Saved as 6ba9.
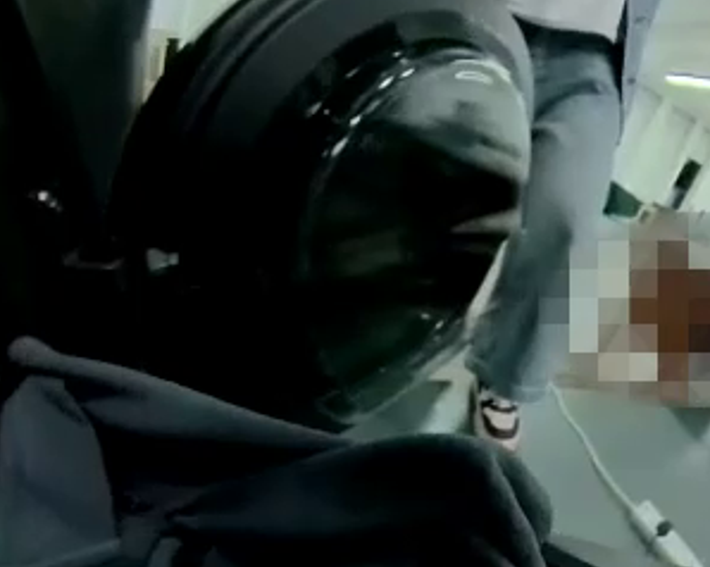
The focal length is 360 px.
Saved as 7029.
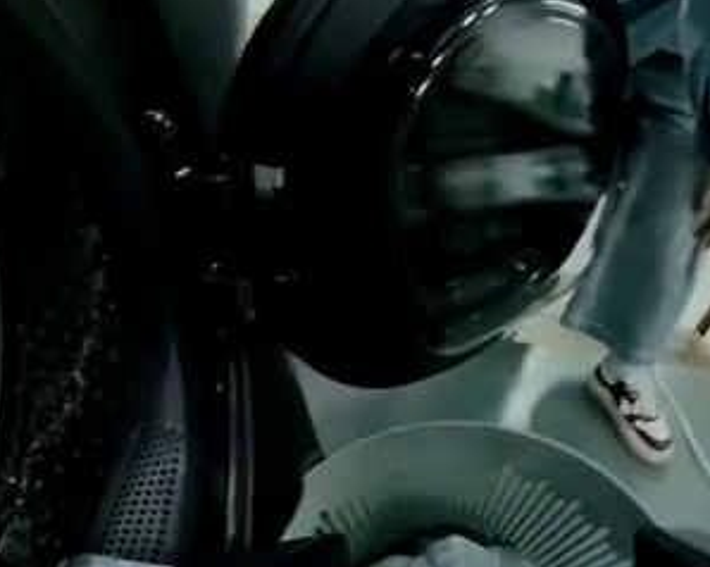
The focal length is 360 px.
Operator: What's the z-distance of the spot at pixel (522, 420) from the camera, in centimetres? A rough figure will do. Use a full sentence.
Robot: The camera is separated from the spot at pixel (522, 420) by 60 cm.
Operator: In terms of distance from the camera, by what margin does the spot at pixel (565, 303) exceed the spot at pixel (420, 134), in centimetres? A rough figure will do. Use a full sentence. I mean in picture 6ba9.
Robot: From the camera, the spot at pixel (565, 303) is more distant than the spot at pixel (420, 134) by 26 cm.
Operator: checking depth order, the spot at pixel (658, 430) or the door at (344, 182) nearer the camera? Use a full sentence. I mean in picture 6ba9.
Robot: When the spot at pixel (658, 430) and the door at (344, 182) are compared by distance to the camera, the closer is the door at (344, 182).
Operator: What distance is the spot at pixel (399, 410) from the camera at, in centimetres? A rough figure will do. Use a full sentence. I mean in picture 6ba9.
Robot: Measured from the camera, the spot at pixel (399, 410) is 77 cm away.
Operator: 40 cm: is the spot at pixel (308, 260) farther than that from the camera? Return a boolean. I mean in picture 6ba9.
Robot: false
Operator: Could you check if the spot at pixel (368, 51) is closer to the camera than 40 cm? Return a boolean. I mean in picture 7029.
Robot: true
